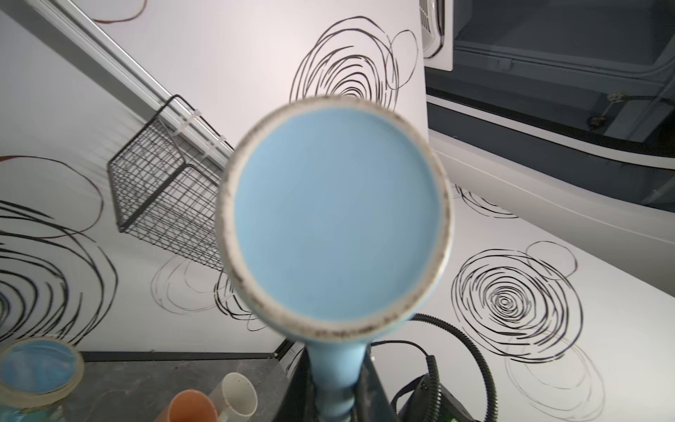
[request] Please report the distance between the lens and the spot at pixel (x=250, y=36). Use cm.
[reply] Roughly 37.1 cm
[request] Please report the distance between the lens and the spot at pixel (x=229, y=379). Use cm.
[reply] Roughly 49.4 cm
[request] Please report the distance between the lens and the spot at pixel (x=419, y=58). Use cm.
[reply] Roughly 62.4 cm
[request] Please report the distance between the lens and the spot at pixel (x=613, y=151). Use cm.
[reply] Roughly 145.5 cm
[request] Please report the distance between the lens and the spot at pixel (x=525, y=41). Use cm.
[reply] Roughly 183.4 cm
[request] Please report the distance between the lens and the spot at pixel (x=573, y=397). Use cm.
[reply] Roughly 59.3 cm
